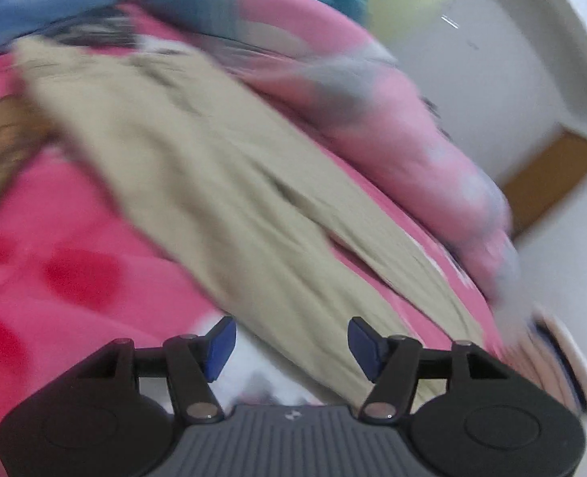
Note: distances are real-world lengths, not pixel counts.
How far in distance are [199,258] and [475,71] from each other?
283.4 centimetres

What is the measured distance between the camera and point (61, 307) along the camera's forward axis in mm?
114

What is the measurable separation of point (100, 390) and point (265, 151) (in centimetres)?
35.3

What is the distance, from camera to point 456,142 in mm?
2370

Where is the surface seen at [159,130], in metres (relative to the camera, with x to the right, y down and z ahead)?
(-0.116, -0.095, 0.232)

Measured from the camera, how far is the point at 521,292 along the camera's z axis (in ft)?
5.061

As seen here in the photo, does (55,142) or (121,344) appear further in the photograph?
(55,142)

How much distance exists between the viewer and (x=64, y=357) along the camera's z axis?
0.332 feet

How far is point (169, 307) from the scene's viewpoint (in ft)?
0.554

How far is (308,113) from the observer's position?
621 mm

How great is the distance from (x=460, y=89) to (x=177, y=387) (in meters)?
2.853

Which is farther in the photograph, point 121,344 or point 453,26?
point 453,26

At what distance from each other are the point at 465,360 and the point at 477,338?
0.677 m

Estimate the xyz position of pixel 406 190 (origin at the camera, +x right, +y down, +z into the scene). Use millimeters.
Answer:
(279, -121, 701)

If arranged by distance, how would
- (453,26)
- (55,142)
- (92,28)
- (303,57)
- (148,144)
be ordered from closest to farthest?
(55,142) → (148,144) → (92,28) → (303,57) → (453,26)

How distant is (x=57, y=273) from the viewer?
4.89 inches

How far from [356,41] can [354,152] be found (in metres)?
0.260

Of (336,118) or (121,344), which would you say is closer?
(121,344)

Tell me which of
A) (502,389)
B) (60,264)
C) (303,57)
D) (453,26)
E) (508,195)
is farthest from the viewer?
(508,195)

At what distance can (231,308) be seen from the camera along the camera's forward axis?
19.9 cm

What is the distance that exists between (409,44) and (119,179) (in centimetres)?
262.2

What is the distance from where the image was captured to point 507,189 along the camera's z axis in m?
2.281

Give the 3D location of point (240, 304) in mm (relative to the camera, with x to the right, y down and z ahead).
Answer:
(-37, 46, 204)
